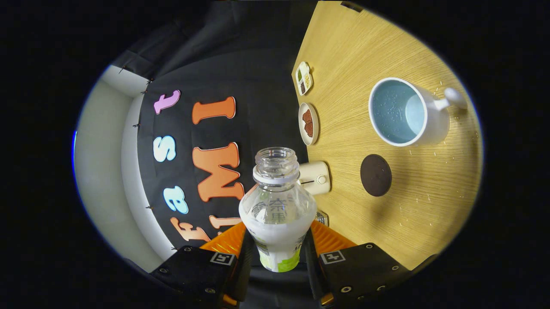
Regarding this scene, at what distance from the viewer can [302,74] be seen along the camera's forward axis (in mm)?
494

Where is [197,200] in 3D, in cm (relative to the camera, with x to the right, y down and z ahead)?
(-48.8, 28.1, 71.5)

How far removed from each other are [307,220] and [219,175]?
71.2cm

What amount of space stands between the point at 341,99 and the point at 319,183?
0.979 ft

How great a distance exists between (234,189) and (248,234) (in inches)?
25.86

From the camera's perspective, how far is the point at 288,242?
0.309 feet

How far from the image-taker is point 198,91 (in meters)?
0.706

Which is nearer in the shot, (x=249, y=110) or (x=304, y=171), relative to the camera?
(x=304, y=171)

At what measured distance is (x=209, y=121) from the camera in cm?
71.2

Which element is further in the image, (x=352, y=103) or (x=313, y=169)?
(x=313, y=169)

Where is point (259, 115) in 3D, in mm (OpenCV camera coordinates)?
(-103, -279, 727)

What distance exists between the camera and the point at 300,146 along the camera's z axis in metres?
0.735

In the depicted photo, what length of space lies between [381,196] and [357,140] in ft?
0.528

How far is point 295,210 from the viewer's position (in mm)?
91

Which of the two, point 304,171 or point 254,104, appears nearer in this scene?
point 304,171

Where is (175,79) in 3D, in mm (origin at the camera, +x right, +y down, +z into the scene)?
(-812, -724, 687)

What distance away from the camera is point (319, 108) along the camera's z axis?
1.472 ft

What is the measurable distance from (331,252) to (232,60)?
112.8cm

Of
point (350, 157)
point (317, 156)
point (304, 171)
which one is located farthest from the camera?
point (317, 156)

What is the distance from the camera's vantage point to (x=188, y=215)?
0.712 metres

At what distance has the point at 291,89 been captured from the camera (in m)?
0.732

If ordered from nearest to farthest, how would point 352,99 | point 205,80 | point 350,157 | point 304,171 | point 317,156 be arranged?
point 352,99 < point 350,157 < point 304,171 < point 317,156 < point 205,80

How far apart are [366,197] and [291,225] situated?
0.919 ft
